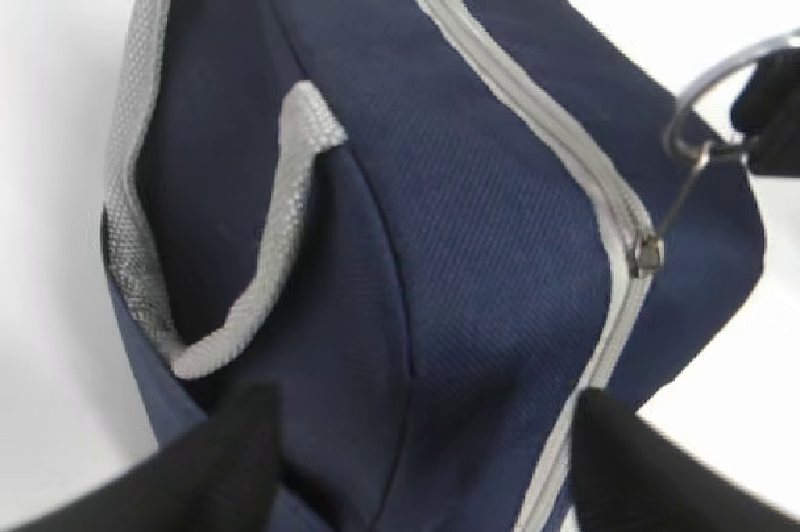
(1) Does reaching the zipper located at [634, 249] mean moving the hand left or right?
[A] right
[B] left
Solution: A
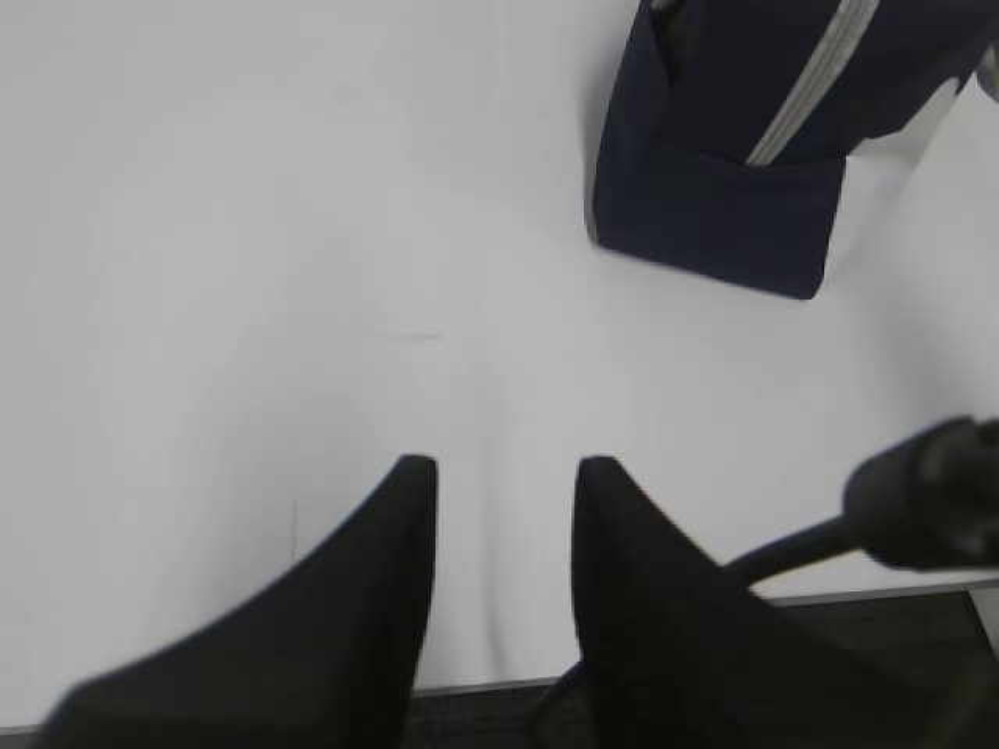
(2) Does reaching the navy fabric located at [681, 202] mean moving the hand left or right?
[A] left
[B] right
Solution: B
